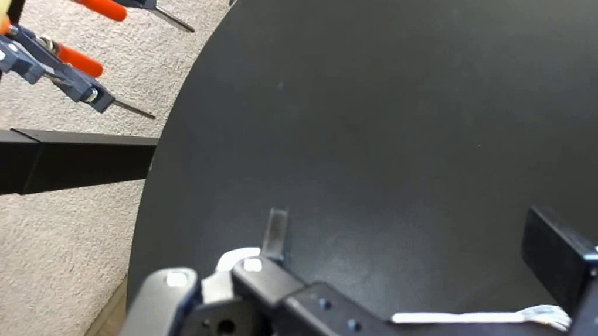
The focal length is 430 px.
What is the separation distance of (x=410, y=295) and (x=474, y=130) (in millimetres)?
187

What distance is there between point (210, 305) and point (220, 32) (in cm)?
40.2

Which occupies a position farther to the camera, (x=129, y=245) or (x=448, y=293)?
(x=129, y=245)

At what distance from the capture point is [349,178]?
45.3 cm

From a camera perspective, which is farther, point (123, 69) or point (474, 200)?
point (123, 69)

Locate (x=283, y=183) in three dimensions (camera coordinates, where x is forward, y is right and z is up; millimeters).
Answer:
(463, -16, -17)

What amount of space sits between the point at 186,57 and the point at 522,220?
44.63 inches

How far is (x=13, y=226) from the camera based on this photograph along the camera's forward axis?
4.678 ft

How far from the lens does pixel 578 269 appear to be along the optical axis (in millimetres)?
120

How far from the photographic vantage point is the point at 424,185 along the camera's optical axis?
442 millimetres

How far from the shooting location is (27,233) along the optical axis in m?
1.419

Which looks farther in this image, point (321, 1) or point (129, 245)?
point (129, 245)

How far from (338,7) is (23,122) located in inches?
52.37

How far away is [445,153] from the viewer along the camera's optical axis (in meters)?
0.438

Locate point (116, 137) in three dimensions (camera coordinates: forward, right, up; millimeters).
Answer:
(837, -341, 56)

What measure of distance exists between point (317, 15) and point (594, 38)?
27.6cm

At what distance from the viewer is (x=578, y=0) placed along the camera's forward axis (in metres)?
0.413

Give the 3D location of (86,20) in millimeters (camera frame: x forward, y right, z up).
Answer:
(1385, -645, 450)

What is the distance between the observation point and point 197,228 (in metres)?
0.477

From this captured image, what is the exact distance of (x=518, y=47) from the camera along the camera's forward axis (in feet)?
1.389

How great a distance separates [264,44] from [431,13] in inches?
6.86
